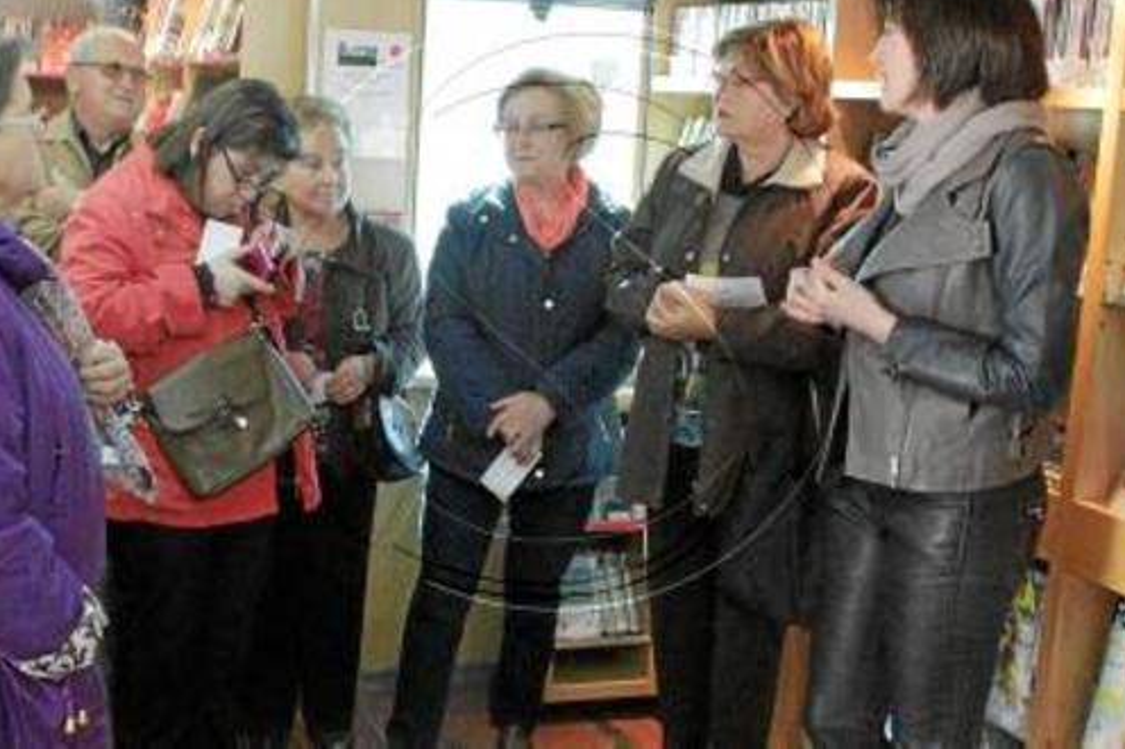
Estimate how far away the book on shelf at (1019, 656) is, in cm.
213.9
